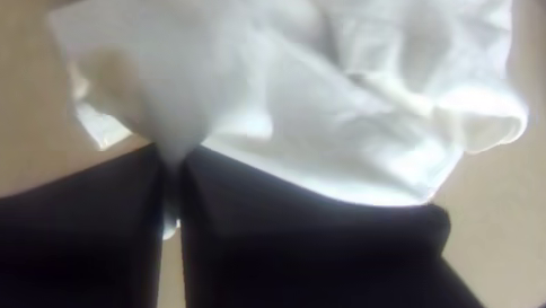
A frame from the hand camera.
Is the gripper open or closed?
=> The gripper looks closed, or nearly so.
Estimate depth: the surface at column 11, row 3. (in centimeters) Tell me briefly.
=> About 17.3 cm.
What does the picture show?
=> A black gripper is at a crumpled piece of white fabric lying on a beige surface.
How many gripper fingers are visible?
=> Two dark gripper fingers are visible.
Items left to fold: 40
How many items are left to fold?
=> There are 40 items left to fold.
